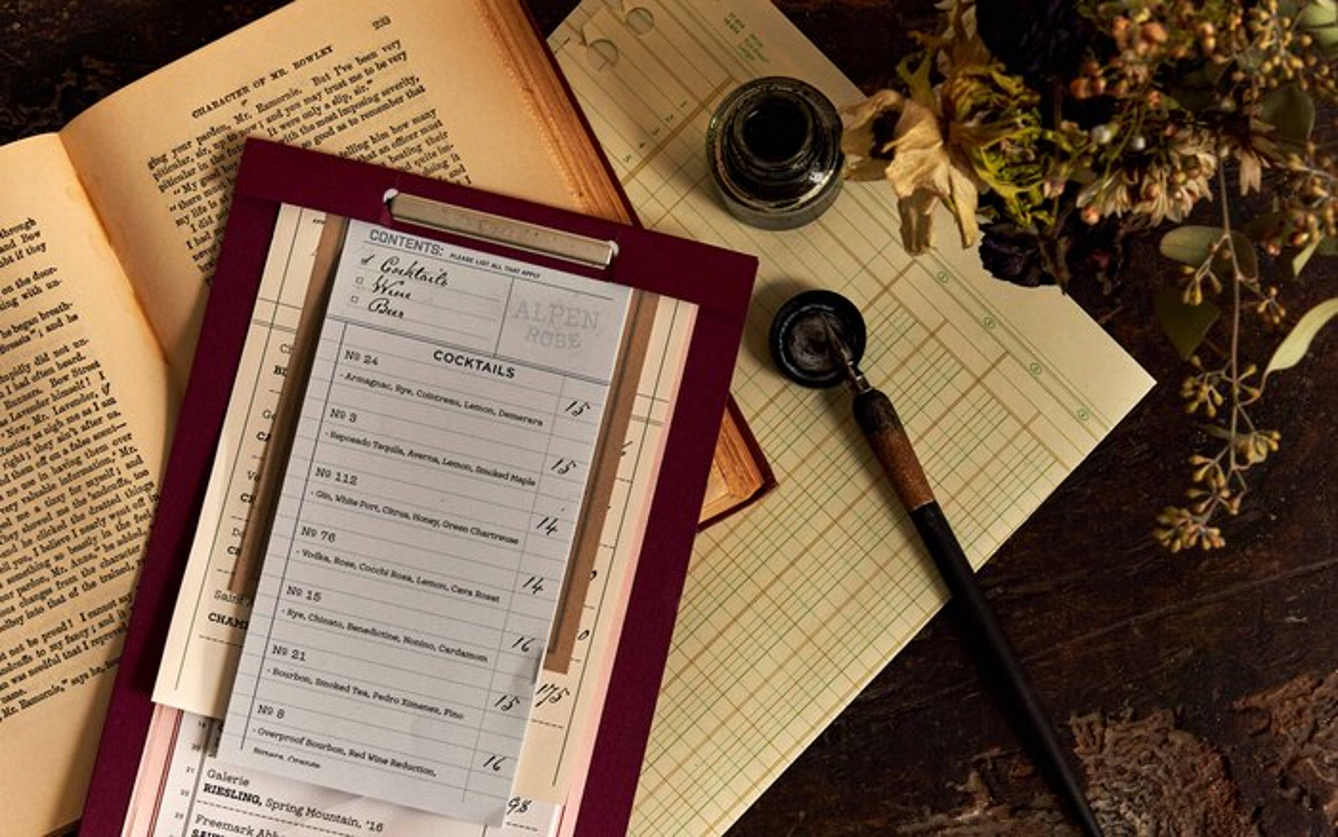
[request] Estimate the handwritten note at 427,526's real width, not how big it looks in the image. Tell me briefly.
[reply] 0.087 metres
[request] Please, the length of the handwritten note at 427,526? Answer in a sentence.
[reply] It's about 0.164 metres long.
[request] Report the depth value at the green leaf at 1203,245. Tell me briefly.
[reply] 0.489 metres or so.
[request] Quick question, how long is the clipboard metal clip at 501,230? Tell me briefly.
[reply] 0.071 metres, roughly.
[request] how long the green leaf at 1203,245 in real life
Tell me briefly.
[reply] around 0.027 metres
